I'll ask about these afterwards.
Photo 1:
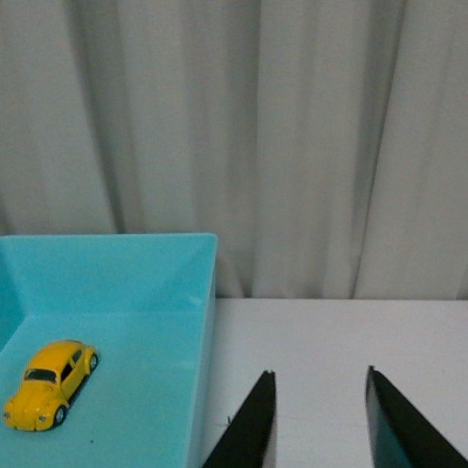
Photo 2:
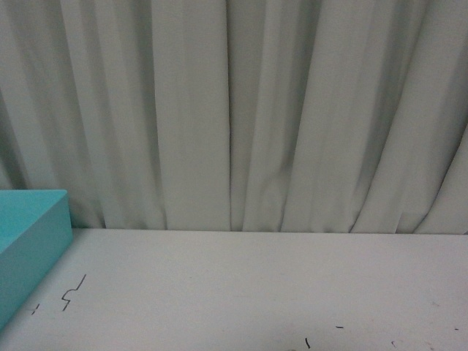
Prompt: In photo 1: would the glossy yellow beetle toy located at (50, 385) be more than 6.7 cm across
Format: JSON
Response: {"answer": false}

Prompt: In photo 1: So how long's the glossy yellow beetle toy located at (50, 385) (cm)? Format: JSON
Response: {"answer_cm": 9.0}

